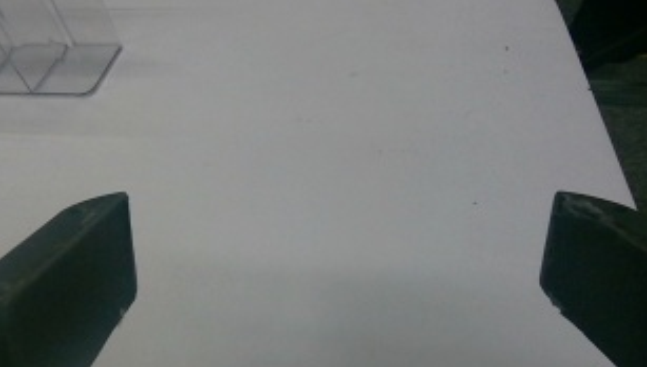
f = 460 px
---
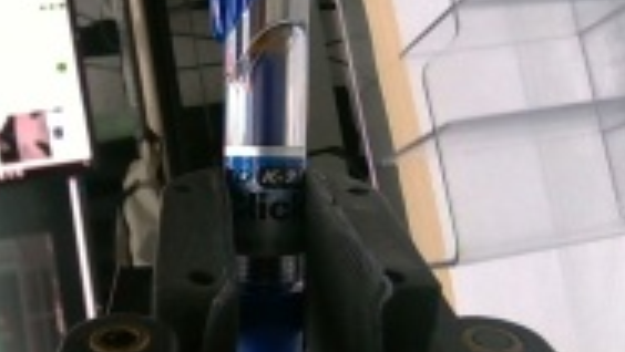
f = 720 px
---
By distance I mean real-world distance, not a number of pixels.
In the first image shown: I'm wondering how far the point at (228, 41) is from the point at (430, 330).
0.239 meters.
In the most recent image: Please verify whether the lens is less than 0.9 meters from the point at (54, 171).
No.
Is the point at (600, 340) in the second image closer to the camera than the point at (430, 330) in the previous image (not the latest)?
No.
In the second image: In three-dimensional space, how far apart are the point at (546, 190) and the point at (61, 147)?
1.371 meters.
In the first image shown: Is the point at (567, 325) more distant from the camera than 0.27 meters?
No.
